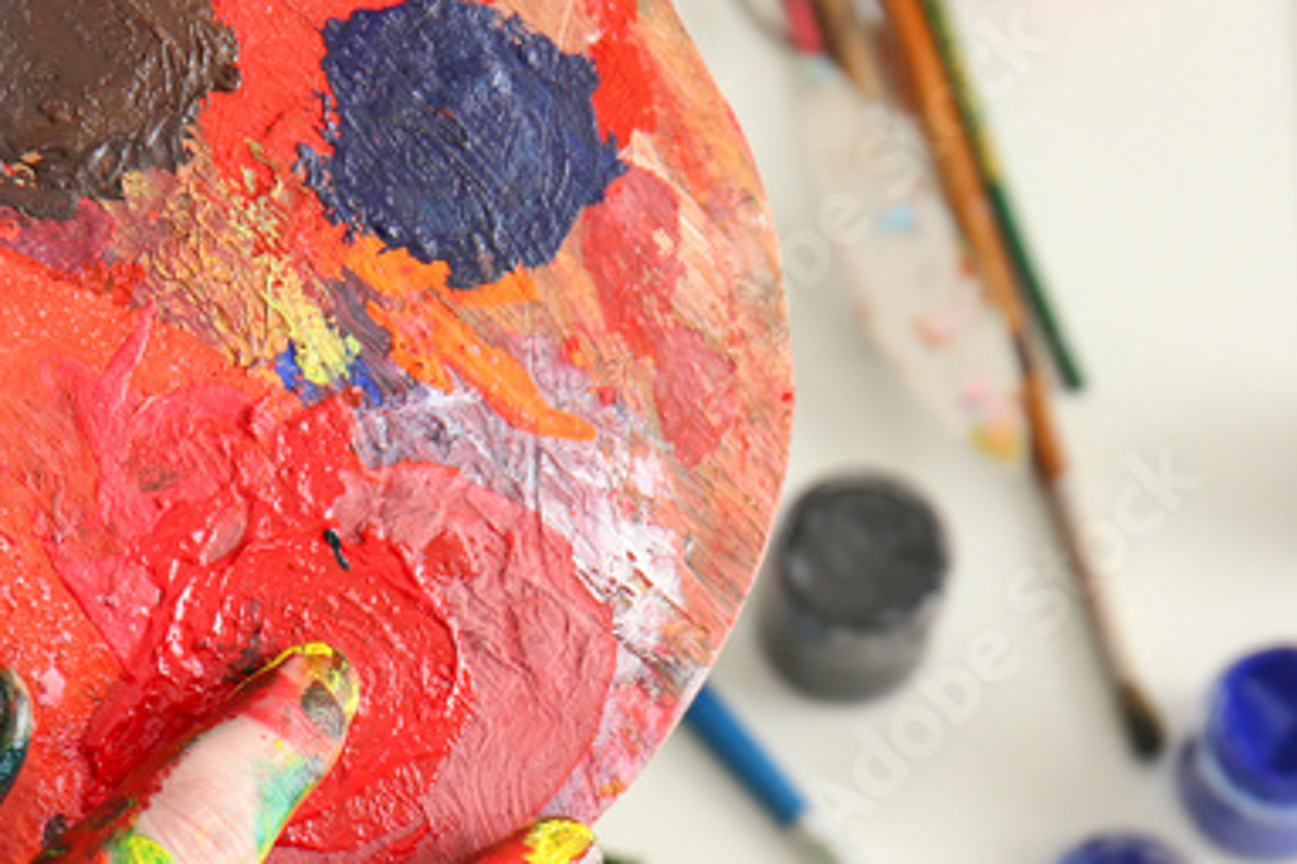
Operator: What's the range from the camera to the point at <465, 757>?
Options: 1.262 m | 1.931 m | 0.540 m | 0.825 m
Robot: 0.540 m
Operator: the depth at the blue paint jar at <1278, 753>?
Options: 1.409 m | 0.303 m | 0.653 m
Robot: 0.653 m
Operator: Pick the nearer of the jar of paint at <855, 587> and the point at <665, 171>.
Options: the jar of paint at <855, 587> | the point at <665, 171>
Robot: the point at <665, 171>
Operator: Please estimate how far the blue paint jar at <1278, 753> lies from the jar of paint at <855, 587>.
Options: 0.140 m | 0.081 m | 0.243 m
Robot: 0.081 m
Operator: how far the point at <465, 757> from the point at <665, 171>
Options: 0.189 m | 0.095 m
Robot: 0.095 m
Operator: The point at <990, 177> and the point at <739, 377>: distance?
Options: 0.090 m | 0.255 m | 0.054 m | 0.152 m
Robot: 0.152 m
